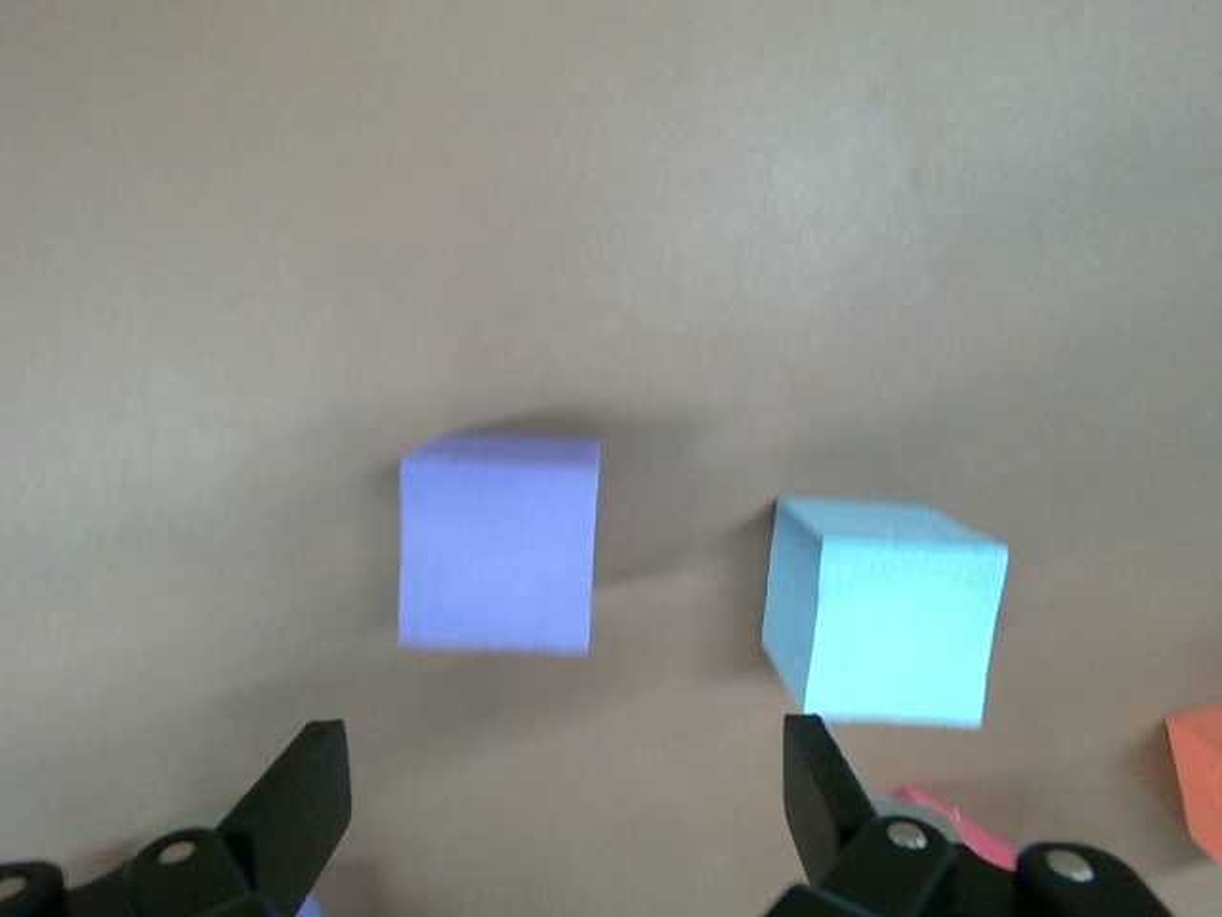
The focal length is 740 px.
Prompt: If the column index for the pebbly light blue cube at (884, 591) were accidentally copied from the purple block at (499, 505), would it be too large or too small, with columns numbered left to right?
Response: too small

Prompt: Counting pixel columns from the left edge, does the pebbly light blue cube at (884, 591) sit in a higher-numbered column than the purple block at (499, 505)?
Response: yes

